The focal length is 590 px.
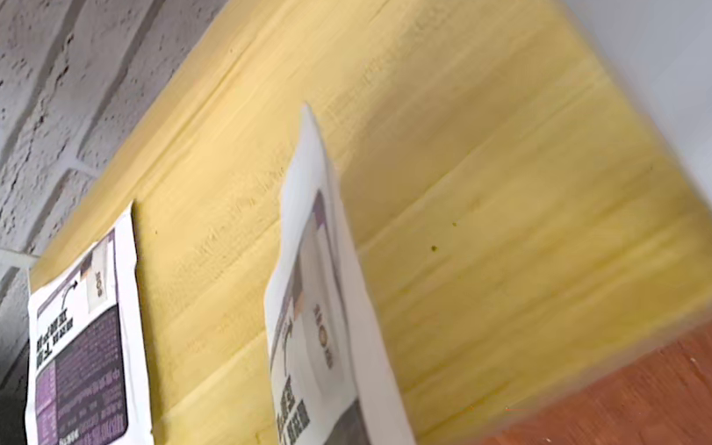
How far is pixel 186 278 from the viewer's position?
0.738 ft

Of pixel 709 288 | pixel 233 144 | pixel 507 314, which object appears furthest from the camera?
pixel 233 144

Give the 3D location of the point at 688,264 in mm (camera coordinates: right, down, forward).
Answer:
(65, 9, 127)

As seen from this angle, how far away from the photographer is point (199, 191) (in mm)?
235

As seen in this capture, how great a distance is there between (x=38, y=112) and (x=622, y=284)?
0.408 meters

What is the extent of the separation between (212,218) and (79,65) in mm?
249

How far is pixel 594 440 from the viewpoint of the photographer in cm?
27.5

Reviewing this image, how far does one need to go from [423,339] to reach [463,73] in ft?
0.228

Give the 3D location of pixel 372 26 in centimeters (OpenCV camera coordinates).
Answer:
(0.4, -5.6, 20.2)

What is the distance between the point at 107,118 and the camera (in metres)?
0.438

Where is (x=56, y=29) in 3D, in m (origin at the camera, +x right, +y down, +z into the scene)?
(-0.199, -0.116, 0.390)

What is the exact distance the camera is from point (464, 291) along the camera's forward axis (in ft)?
0.501

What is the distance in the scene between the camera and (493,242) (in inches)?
6.02

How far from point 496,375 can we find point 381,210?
57 millimetres

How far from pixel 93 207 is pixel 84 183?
188mm

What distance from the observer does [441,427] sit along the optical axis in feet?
0.475

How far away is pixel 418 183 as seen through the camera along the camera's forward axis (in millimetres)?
172

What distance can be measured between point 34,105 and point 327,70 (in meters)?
0.298

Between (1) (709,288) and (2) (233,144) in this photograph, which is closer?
(1) (709,288)

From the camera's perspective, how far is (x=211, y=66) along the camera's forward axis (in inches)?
9.98

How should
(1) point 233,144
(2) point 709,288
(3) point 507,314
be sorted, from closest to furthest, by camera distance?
(2) point 709,288
(3) point 507,314
(1) point 233,144

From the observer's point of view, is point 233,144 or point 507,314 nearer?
point 507,314
